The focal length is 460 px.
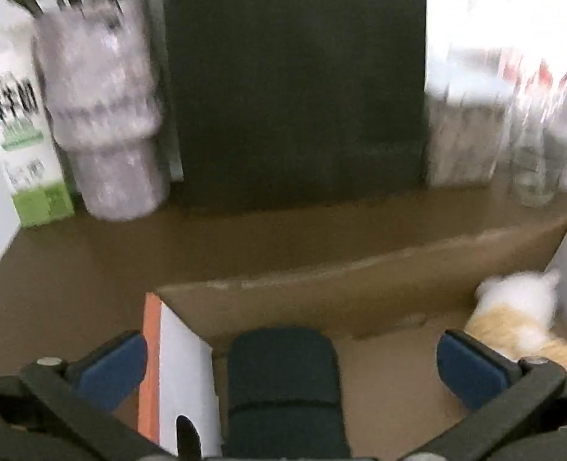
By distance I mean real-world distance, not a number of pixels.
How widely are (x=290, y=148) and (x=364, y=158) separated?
3.09 inches

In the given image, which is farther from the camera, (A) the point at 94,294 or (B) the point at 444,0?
(B) the point at 444,0

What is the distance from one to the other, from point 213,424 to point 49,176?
1.180 ft

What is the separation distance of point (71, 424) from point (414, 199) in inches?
18.51

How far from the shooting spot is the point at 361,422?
272 mm

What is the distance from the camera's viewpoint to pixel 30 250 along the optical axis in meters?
0.456

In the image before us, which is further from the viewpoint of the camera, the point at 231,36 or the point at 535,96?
the point at 535,96

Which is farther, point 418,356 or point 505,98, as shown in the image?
point 505,98

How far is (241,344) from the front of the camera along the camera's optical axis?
0.985 feet

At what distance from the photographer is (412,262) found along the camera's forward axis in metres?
0.307

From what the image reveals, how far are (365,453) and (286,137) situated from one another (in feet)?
1.020

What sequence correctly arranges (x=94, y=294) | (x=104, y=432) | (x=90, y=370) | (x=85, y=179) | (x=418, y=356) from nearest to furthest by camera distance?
(x=104, y=432)
(x=90, y=370)
(x=418, y=356)
(x=94, y=294)
(x=85, y=179)

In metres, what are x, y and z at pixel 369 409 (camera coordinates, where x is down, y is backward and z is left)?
(0.118, -0.280, -0.056)

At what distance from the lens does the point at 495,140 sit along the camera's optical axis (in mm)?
479

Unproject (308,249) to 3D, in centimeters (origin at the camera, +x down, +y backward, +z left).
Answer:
(1.8, -43.7, -2.4)

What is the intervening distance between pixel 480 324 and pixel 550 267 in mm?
133

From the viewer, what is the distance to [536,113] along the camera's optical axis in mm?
501

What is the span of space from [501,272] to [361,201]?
20.0 centimetres

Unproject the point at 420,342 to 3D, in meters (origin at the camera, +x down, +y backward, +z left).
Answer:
(0.084, -0.323, -0.102)

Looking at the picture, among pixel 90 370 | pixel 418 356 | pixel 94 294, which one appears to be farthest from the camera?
pixel 94 294

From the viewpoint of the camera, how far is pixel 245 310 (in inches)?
11.94

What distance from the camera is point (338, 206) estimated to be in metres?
0.495

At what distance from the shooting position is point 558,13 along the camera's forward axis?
1.559ft
